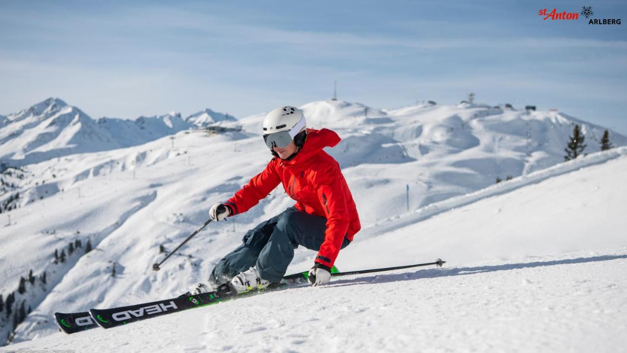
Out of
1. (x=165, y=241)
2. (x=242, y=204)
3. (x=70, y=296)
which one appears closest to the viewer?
(x=242, y=204)

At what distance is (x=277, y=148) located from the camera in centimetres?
429

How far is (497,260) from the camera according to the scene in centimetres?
526

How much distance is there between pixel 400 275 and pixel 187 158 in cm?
7144

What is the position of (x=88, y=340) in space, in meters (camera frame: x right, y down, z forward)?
(-1.70, 1.24, 3.09)

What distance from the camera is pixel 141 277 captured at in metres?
37.5

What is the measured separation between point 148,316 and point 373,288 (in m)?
2.13

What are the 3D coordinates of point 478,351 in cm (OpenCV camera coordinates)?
(71, 76, 177)

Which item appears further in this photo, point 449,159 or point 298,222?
point 449,159

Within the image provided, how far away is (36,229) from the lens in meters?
63.0

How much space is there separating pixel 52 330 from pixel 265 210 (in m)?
34.2

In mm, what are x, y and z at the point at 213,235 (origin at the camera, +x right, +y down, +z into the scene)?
(-7697, 4498, 31500)

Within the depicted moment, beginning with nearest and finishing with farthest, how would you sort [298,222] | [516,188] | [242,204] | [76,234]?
[298,222] < [242,204] < [516,188] < [76,234]

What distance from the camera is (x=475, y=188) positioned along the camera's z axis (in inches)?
1625

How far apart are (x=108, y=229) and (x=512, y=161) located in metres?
61.8

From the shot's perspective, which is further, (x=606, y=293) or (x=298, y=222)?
(x=298, y=222)

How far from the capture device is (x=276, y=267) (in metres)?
4.15

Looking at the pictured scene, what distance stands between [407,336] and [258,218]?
3391 cm

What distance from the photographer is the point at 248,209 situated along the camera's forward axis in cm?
523

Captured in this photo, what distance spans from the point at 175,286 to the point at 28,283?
42604 millimetres

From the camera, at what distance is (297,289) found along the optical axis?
13.7 ft

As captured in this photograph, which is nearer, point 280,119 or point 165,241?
point 280,119

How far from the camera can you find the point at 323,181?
4117 millimetres
